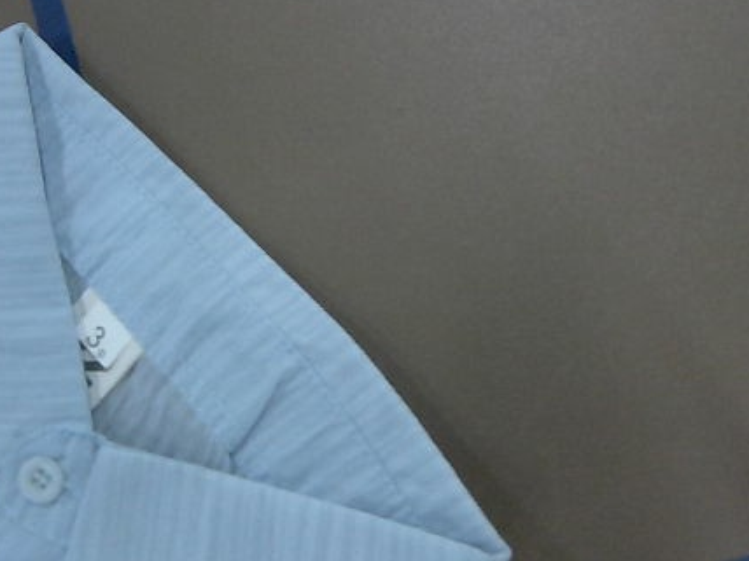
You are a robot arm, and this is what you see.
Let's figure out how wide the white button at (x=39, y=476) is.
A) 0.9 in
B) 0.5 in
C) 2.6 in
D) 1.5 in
B
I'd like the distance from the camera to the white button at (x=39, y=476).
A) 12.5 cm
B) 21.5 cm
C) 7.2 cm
B
